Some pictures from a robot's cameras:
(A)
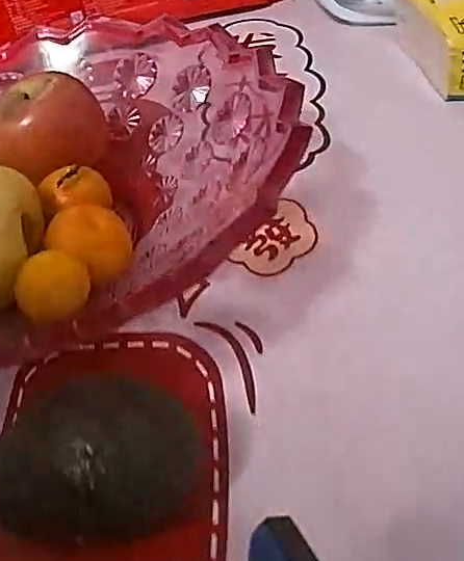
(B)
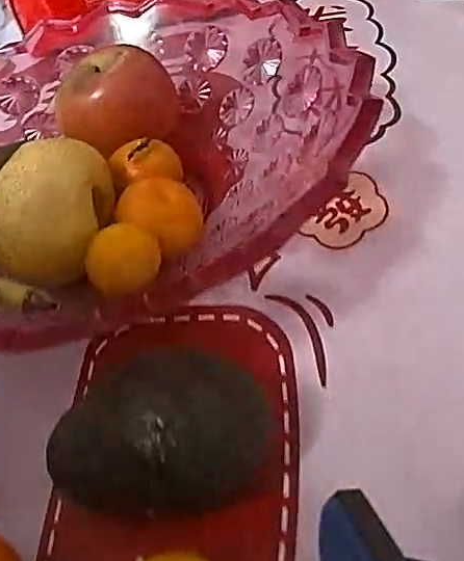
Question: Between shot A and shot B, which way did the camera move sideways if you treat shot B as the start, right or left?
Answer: right

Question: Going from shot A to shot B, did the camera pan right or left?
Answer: left

